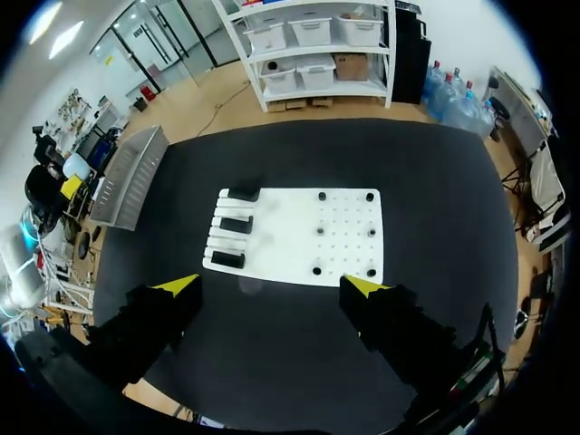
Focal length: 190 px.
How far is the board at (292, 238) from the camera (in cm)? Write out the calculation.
Actual size ≈ 15.6 cm
Edges: (292, 188), (292, 283)
Apparent size = 283 - 188 = 95 px
Distance from the camera = focal length × actual size / apparent size = 190 × 15.6 / 95 = 31.2 cm
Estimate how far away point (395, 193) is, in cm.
28.5
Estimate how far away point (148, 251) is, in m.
0.369
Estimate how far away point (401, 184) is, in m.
0.288
